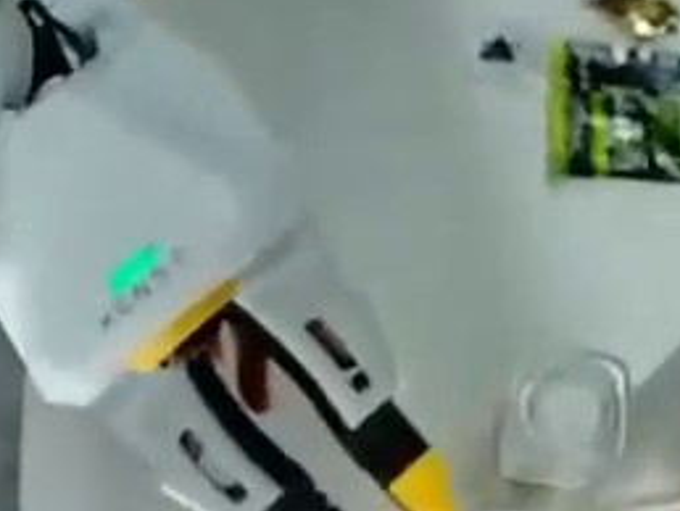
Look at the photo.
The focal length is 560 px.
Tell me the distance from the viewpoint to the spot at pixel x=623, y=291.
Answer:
0.238 metres.
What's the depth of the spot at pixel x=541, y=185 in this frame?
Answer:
Its depth is about 0.274 metres.
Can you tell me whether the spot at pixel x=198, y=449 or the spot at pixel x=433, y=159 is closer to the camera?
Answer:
The spot at pixel x=198, y=449 is closer.
